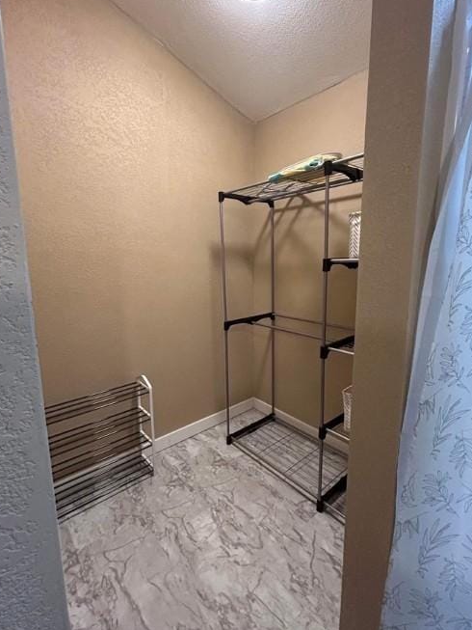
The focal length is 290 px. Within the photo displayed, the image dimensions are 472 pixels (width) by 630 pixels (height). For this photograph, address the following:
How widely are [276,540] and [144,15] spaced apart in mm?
2426

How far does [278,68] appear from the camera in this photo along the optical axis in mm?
1443

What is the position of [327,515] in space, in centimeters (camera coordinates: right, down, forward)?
(42, 92, 141)

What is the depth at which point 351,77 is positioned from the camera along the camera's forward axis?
1.42 metres

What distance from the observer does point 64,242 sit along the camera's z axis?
134 centimetres

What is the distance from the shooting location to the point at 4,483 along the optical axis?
12.5 inches

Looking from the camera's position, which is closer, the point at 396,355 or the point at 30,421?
the point at 30,421

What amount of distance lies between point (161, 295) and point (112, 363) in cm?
45

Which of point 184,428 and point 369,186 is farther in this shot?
point 184,428

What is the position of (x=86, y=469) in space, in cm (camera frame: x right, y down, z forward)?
(-79, 81, 158)

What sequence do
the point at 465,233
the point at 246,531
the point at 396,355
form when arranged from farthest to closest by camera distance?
the point at 246,531, the point at 396,355, the point at 465,233

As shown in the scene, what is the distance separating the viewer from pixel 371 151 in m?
0.58

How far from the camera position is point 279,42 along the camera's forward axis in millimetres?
1301

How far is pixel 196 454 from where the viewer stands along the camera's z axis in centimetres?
180

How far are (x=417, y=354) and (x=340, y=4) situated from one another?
1.39 metres

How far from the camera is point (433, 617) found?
605 mm

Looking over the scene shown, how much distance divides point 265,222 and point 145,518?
5.81ft

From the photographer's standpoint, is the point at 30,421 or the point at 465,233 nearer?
the point at 30,421

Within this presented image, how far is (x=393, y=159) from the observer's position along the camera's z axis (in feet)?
1.79

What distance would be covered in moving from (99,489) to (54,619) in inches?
52.3

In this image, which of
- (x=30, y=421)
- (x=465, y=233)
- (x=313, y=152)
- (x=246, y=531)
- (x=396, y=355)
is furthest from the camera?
(x=313, y=152)

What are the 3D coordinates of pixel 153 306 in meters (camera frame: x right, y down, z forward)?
(-0.47, -0.05, 1.67)

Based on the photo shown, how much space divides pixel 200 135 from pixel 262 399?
1.84m
